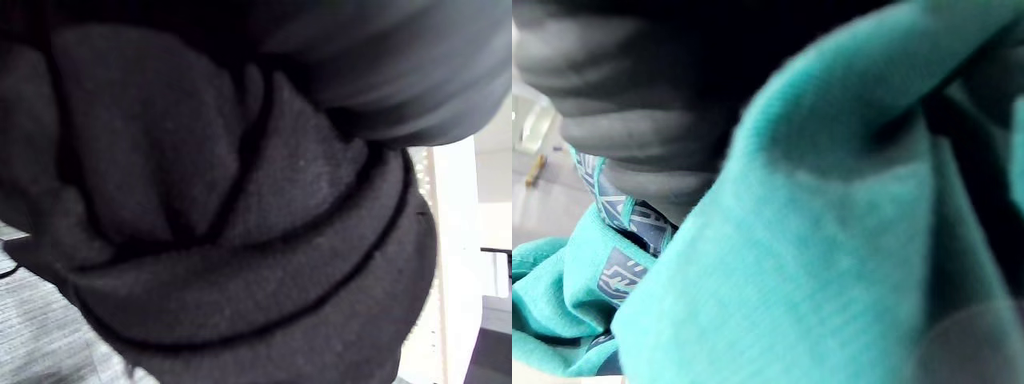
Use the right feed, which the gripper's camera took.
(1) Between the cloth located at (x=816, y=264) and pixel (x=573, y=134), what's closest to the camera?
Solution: cloth located at (x=816, y=264)
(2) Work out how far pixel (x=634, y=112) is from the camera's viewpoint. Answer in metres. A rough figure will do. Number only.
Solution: 0.06
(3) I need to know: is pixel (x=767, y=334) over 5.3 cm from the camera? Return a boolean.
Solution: false
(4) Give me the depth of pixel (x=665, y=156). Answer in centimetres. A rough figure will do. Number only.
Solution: 6
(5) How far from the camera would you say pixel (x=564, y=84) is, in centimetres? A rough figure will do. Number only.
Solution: 7
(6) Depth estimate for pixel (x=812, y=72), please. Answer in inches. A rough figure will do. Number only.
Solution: 2
